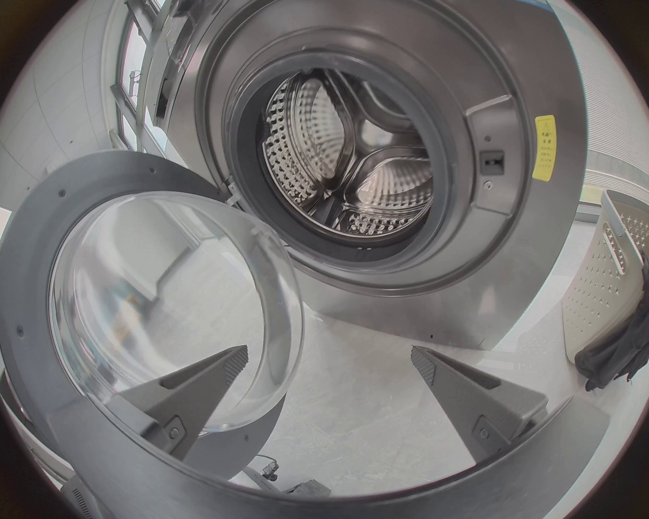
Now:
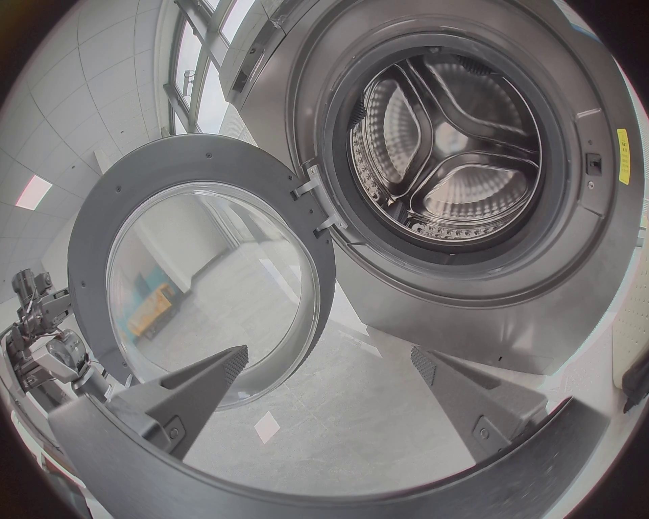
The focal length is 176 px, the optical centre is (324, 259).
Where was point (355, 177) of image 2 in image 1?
[273, 187]
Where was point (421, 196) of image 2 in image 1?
[353, 189]
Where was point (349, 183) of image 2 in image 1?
[266, 194]
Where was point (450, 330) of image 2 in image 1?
[379, 314]
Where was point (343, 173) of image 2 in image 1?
[259, 186]
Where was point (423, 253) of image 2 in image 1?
[341, 250]
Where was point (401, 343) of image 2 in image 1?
[347, 326]
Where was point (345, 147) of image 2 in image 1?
[258, 162]
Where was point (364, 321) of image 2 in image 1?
[314, 308]
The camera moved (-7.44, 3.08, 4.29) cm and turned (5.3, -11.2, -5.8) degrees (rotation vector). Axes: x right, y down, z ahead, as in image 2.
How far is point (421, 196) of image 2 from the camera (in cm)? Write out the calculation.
Match in image 1: (353, 189)
Lens distortion: too large to triangulate
Depth ≈ 45.6 cm
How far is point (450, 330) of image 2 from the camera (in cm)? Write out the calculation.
Match in image 1: (379, 314)
Lens distortion: too large to triangulate
Depth ≈ 29.3 cm
